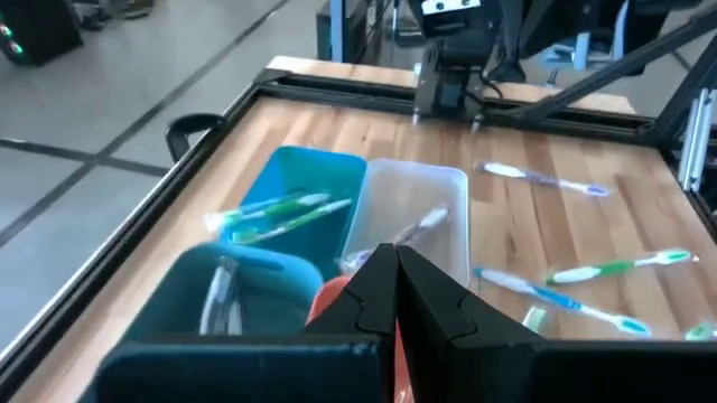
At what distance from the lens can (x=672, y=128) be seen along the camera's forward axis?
58.5 cm

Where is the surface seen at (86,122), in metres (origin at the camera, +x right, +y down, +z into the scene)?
(-1.657, -0.494, 2.171)

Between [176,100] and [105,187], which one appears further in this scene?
[176,100]

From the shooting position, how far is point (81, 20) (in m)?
3.172

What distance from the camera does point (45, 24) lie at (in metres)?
2.661

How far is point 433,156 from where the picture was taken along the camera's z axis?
0.591 m

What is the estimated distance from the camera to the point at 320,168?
501 millimetres

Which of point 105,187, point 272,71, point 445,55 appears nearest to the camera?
point 445,55

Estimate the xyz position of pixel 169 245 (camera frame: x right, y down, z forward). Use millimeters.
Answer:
(-238, 52, 449)

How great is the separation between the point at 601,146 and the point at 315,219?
513 millimetres

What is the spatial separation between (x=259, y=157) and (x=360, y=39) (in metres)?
1.817

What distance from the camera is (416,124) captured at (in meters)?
0.655

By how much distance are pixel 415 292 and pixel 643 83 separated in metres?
3.270

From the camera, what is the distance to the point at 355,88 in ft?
2.352

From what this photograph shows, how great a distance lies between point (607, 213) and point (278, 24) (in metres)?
3.487

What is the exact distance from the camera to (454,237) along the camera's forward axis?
45.5 centimetres

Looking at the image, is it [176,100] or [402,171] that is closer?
[402,171]

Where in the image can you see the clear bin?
[409,207]
